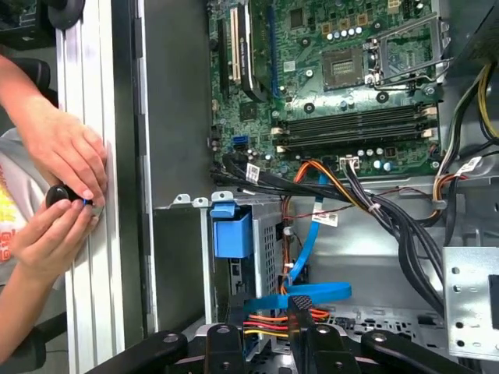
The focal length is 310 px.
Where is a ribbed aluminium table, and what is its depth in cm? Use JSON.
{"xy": [86, 296], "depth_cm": 48.4}
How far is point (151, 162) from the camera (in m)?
0.239
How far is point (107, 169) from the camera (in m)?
0.465
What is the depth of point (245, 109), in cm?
36.8
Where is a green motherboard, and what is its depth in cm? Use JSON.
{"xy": [351, 86], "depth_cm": 32.5}
